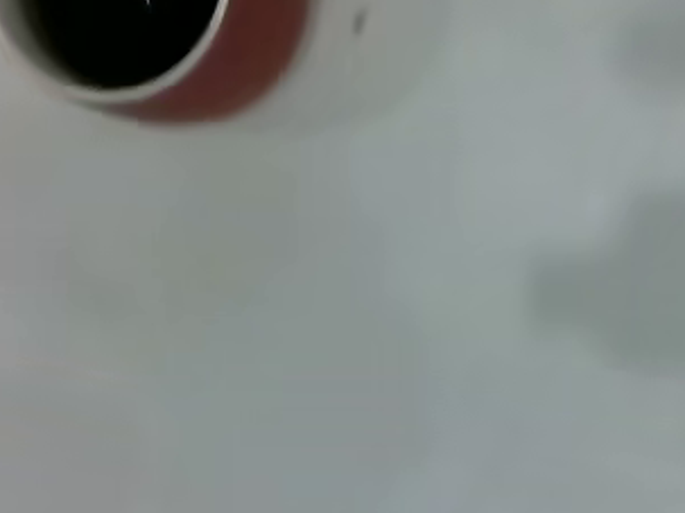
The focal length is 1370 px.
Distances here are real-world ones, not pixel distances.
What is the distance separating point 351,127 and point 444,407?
11.3cm

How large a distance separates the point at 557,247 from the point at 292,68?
0.395 ft

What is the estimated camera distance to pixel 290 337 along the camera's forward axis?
53.3 cm

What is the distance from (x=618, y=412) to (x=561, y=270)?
5.8 cm

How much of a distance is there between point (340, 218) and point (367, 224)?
11 mm

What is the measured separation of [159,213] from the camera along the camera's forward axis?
0.539 m

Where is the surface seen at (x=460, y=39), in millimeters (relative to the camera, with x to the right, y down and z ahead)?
(44, -80, 511)

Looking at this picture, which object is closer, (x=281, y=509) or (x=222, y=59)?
(x=222, y=59)

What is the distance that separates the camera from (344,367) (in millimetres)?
530

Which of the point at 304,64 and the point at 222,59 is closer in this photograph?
the point at 222,59

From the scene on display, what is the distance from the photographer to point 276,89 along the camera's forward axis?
0.526 meters

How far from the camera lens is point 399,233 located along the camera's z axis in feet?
1.711

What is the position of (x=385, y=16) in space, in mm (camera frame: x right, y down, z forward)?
(16, -89, 516)

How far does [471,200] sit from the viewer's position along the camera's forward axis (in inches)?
20.28

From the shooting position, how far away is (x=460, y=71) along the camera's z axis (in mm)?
512

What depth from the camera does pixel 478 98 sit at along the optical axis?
1.678 ft

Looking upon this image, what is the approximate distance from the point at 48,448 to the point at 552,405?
0.662 feet

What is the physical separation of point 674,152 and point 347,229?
0.412ft

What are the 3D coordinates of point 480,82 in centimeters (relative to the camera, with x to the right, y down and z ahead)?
(5.1, -6.5, 51.1)

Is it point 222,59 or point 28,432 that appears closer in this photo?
point 222,59

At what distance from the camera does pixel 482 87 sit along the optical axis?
0.511 m
